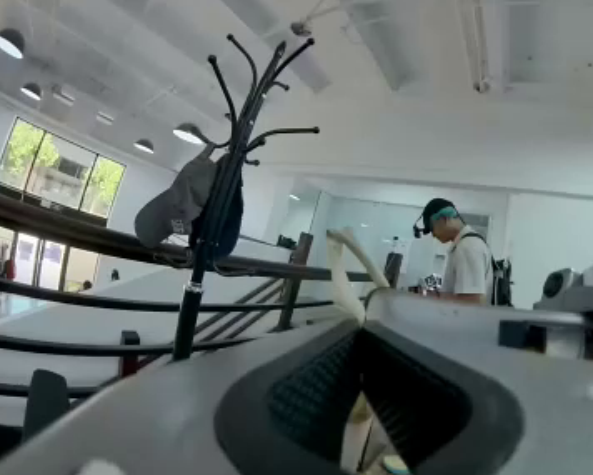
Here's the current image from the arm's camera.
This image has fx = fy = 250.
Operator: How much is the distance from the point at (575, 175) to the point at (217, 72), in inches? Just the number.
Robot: 126
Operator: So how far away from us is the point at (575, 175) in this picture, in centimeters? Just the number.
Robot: 154
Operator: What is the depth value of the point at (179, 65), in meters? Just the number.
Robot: 3.74
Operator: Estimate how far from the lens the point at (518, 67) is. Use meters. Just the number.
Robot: 1.70
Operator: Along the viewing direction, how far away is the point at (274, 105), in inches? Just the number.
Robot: 183
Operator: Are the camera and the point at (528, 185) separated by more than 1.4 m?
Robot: Yes.
